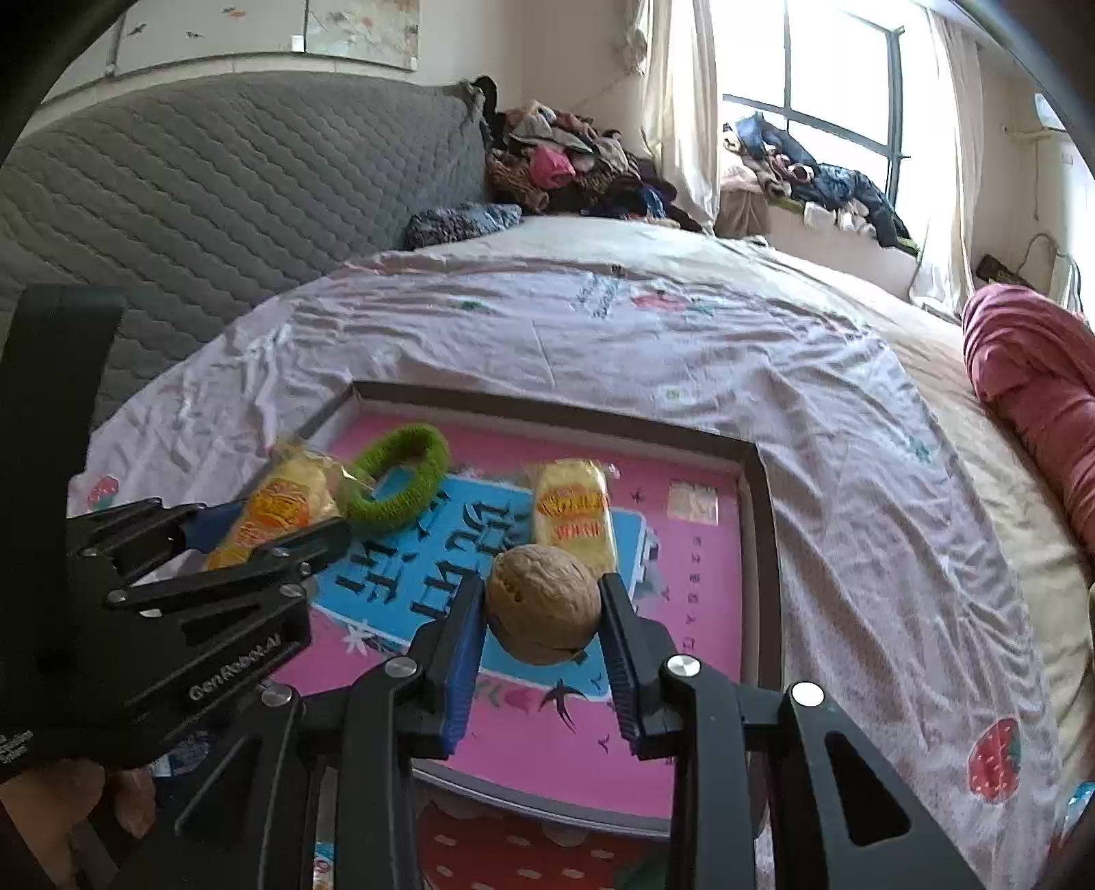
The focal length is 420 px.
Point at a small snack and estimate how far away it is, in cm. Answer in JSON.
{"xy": [572, 520], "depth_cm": 20.6}
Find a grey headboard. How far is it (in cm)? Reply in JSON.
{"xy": [252, 226], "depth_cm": 54.5}
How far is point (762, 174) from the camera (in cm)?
167.2
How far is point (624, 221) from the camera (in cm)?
123.5
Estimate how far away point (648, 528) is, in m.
0.235
